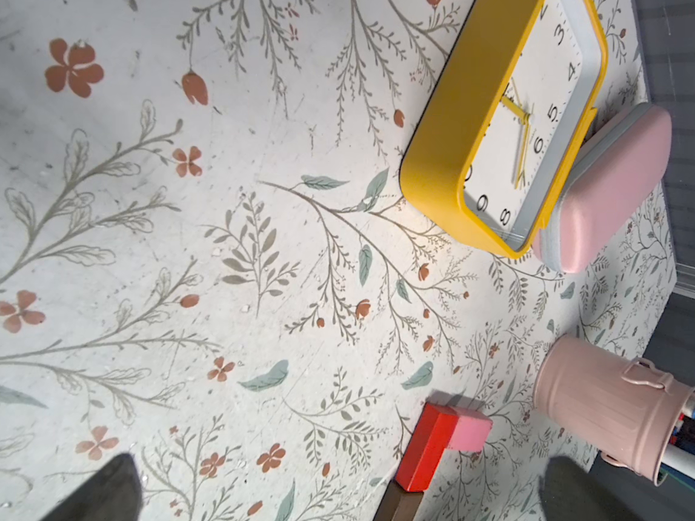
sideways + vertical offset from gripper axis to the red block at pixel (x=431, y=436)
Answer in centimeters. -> right 6.5 cm / down 16.6 cm
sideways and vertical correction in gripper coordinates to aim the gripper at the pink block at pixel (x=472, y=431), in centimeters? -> right 10.5 cm / down 19.0 cm
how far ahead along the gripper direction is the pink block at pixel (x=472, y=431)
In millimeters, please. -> 171 mm
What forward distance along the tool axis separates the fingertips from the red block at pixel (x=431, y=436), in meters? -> 0.147 m
